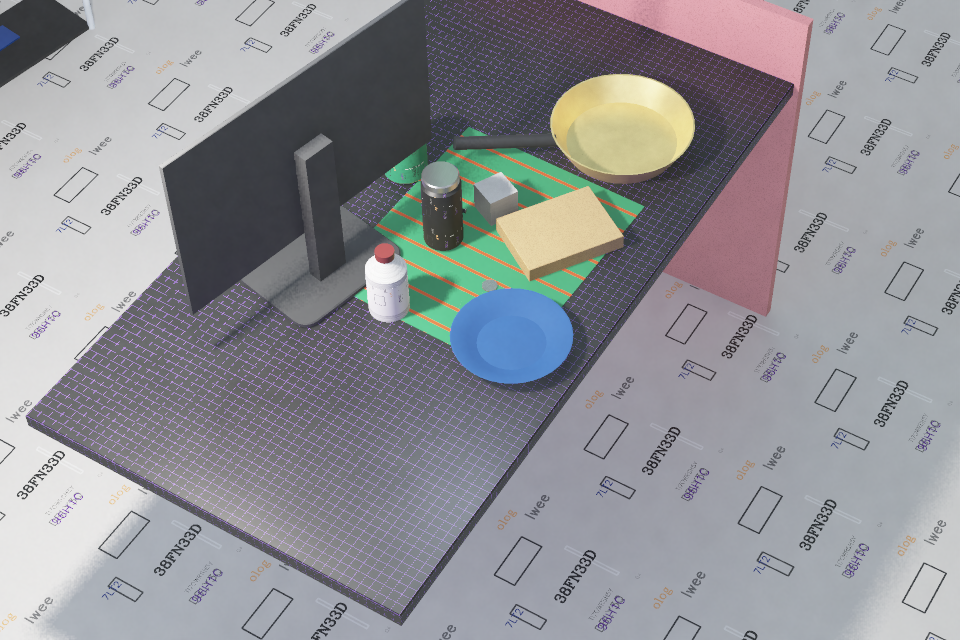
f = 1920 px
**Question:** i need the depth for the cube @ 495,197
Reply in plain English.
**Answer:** I'd say 3.08 metres.

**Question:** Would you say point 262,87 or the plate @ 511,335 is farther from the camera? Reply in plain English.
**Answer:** Farther: point 262,87

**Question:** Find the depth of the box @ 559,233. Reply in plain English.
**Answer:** Close to 3.06 metres.

